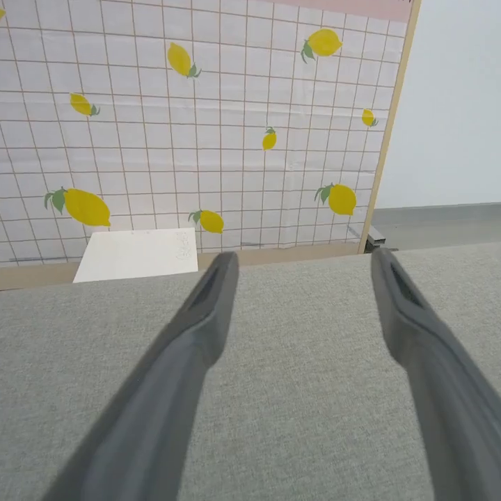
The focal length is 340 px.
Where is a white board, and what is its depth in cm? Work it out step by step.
Location: (143, 252)
Endpoints: (82, 257), (195, 248)
Span in pixels = sqrt((195 - 82)^2 + (257 - 248)^2) = 113 px
Physical span: about 20.8 cm
Distance = focal length * physical span / span in pixels = 340 * 20.8 / 113 = 62.6 cm
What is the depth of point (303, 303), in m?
0.278
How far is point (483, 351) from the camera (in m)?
0.246
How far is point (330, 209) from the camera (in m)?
0.836
